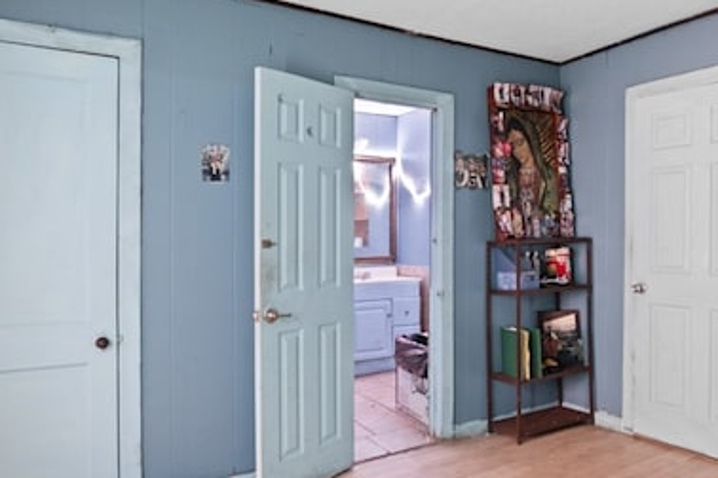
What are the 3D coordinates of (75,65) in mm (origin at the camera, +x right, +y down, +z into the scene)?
(-1204, -744, 2605)

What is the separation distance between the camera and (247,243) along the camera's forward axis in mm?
2941

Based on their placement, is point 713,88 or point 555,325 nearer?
point 713,88

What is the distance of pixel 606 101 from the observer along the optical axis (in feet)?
12.1

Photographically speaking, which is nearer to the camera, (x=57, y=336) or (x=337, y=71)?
(x=57, y=336)

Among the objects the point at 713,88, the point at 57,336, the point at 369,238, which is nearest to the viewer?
the point at 57,336

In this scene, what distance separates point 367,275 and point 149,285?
3163 mm

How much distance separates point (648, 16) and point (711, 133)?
75 centimetres

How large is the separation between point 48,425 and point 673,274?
3.32 meters

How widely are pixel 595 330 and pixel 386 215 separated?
2.69 metres

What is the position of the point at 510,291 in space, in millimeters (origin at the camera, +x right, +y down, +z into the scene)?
(964, 331, 3583)

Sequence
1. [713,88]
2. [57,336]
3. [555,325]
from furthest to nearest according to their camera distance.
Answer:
[555,325]
[713,88]
[57,336]

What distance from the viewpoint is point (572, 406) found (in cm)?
394

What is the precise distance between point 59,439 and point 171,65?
1727mm

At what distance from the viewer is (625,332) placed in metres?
3.57

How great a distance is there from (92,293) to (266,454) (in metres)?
1.07

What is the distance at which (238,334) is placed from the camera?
2.93 metres

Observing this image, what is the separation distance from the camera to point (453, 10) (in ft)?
10.2

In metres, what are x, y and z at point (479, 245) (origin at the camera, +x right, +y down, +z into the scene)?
(0.79, 0.04, 3.70)

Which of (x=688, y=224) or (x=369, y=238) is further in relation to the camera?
(x=369, y=238)

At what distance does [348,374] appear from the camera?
3.19 m

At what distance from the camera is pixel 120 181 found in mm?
2668

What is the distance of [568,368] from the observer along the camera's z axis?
371cm
